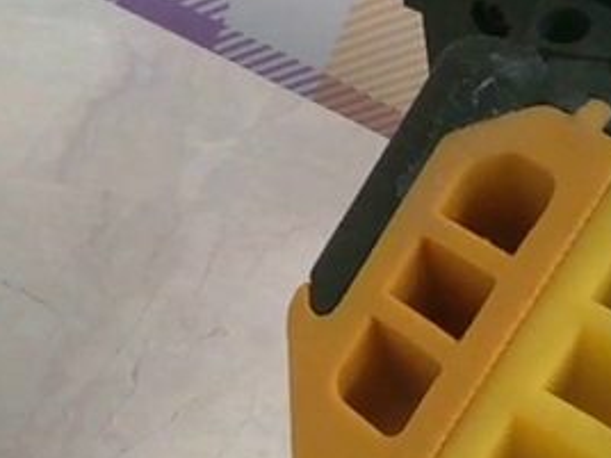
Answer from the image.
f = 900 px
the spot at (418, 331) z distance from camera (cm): 9.8
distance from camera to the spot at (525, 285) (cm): 9.4
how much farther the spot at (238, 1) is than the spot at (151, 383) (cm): 32.7
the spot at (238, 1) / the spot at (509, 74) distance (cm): 62.4
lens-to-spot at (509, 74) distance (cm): 10.4
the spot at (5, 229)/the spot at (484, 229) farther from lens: spot at (5, 229)
